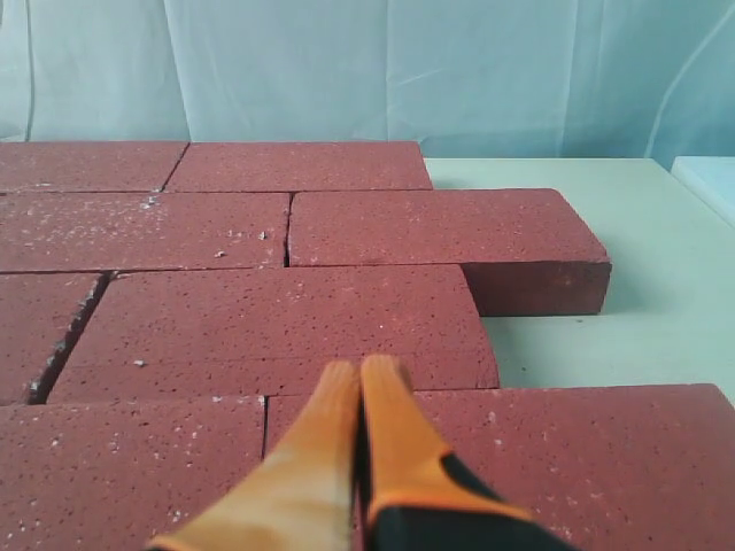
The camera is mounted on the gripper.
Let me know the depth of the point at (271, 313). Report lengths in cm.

34.8 cm.

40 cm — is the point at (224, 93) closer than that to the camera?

No.

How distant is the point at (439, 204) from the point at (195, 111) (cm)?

34.1 cm.

